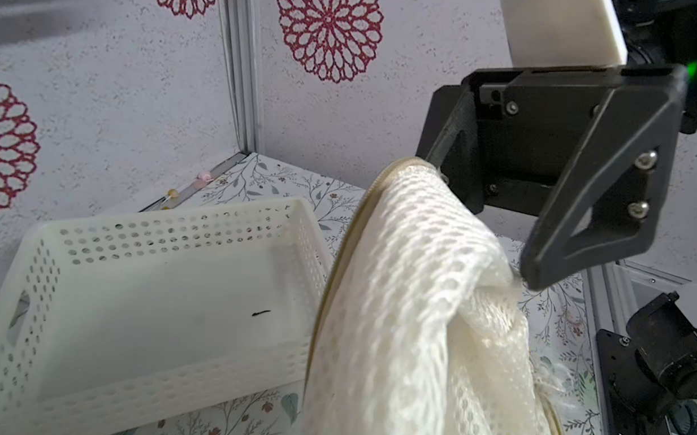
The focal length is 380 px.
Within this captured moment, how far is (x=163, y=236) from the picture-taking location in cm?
58.1

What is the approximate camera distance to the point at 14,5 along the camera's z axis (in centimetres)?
47.6

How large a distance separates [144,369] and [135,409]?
0.202 ft

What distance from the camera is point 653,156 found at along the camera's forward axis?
0.391ft

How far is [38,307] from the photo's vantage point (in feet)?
1.535

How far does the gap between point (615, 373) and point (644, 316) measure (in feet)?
0.346

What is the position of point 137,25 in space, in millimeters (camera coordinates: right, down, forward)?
(-300, -262, 608)

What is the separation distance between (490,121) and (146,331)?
0.466 metres

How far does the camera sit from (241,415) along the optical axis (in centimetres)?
42.1

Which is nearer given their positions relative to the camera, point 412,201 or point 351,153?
point 412,201

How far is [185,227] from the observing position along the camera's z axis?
1.912 feet

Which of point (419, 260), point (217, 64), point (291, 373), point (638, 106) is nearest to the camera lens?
point (419, 260)

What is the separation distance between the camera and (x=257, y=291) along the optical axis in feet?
1.794

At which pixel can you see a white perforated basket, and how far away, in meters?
(144, 304), 0.515 meters

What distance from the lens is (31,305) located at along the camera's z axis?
457 mm

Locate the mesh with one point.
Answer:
[408, 304]

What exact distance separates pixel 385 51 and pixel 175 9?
1.118ft

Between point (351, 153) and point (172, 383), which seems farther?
point (351, 153)

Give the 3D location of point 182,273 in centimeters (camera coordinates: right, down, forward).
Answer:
(-22.3, 7.4, 55.8)
